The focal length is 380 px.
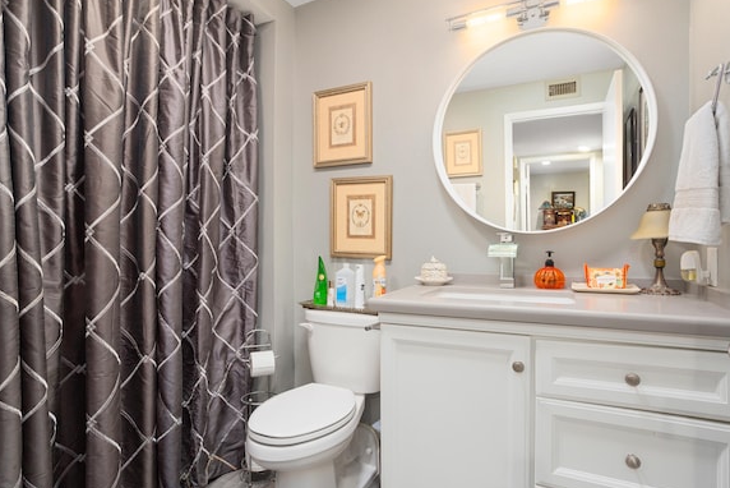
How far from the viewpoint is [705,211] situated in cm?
107

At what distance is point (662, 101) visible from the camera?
146 centimetres

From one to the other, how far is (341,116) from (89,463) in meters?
1.79

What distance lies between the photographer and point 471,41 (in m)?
1.76

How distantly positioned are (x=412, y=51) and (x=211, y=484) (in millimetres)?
2295

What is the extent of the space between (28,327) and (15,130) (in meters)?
0.55

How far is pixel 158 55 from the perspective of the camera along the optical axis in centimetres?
151

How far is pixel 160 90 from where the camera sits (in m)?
1.56

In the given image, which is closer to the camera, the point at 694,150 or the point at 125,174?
the point at 694,150

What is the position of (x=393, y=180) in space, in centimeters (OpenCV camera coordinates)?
(15, -32, 192)

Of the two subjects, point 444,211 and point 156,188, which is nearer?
point 156,188

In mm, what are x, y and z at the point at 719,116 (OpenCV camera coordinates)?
(1053, -377, 1108)

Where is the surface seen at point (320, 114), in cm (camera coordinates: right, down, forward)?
(-24, -71, 211)

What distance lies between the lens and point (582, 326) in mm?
1013

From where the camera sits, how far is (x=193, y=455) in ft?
5.41

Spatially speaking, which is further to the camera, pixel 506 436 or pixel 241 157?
pixel 241 157

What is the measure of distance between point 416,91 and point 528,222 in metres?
0.84

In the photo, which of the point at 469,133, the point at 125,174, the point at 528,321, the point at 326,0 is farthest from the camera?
the point at 326,0

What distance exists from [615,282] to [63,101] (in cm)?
204

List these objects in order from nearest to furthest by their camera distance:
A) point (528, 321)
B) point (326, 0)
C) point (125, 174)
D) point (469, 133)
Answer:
point (528, 321) → point (125, 174) → point (469, 133) → point (326, 0)

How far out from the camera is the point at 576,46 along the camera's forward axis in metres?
1.58

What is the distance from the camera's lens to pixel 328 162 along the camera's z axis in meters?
2.08

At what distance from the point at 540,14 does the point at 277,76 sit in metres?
1.30
